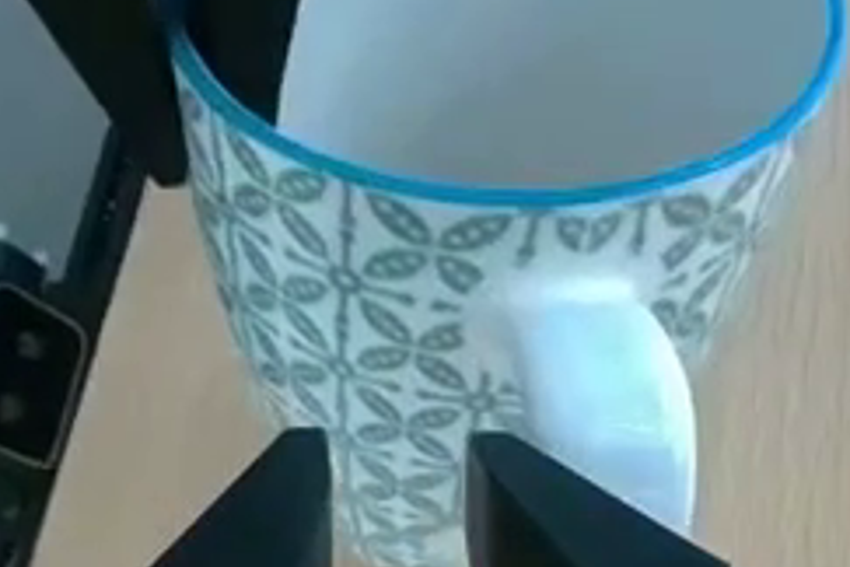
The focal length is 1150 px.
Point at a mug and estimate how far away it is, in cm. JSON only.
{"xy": [480, 222], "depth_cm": 11.6}
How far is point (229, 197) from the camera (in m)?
0.136
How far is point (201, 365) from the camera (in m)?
0.278
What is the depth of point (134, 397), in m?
0.281
